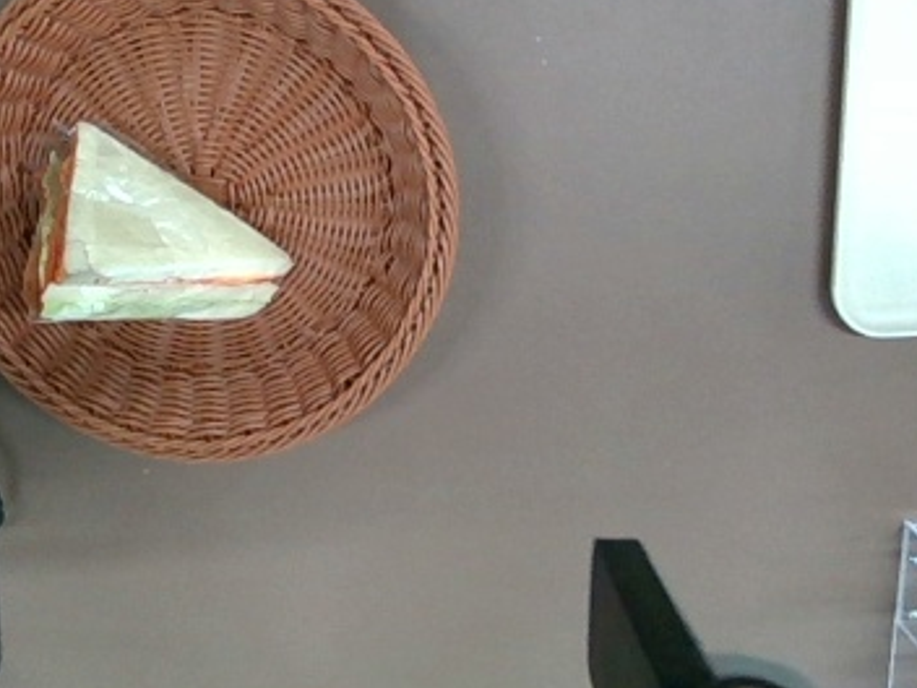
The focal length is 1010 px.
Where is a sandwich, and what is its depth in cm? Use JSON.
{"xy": [128, 243], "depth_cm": 51.3}
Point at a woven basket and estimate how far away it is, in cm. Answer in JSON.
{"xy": [217, 53], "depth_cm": 57.4}
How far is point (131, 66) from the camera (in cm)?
57.7
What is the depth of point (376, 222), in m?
0.599
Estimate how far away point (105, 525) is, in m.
0.661
